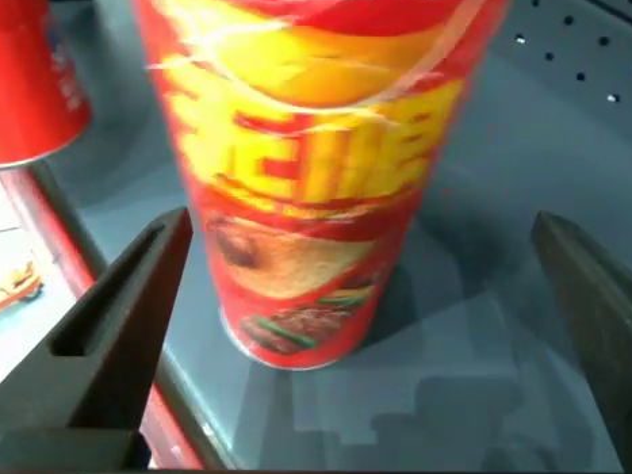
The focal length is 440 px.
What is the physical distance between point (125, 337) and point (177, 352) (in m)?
0.123

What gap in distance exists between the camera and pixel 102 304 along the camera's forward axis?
88 millimetres

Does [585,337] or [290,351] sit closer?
[585,337]

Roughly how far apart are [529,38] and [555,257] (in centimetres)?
24.9

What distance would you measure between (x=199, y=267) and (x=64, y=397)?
0.151 meters

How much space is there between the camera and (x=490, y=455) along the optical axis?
175 millimetres

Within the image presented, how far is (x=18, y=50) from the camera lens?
0.556 ft

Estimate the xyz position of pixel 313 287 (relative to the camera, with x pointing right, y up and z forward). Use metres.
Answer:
(-0.001, -0.015, 0.130)

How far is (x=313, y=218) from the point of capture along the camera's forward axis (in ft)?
0.342

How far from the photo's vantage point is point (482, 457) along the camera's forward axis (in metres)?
0.175

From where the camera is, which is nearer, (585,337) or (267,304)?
(585,337)

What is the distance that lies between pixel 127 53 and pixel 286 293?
239 millimetres

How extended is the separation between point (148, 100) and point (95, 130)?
0.035 m

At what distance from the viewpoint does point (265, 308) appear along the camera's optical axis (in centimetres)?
14.4

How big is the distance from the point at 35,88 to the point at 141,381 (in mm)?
148

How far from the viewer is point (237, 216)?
0.361ft

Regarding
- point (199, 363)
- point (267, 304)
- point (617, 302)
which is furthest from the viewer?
point (199, 363)

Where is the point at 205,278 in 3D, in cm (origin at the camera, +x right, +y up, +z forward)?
(-5.3, -2.0, 21.6)

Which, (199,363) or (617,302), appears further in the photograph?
(199,363)

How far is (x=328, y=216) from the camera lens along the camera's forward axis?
10.4 cm

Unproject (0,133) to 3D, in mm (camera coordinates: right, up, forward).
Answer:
(-127, 42, 182)

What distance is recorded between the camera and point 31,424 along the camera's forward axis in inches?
2.55

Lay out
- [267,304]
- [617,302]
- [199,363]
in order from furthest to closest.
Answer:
[199,363] > [267,304] > [617,302]
